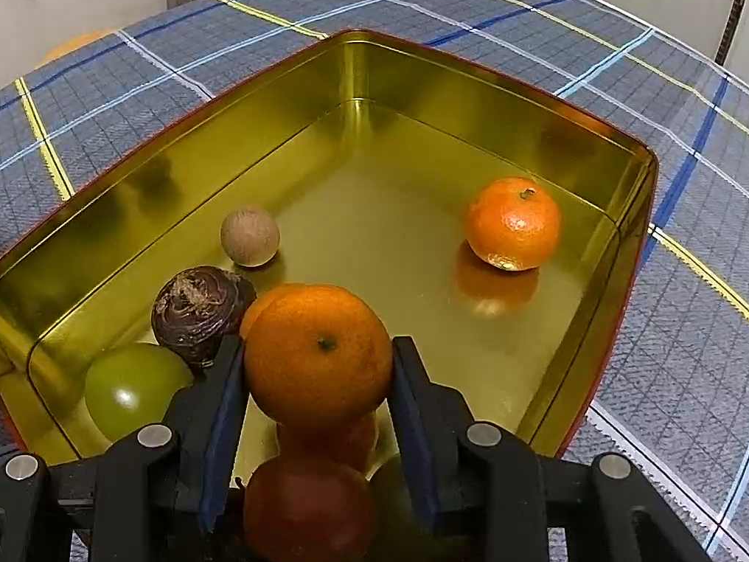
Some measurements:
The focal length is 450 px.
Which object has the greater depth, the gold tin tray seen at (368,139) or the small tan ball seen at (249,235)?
the gold tin tray
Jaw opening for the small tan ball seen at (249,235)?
roughly 24 mm
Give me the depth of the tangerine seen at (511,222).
roughly 162 mm
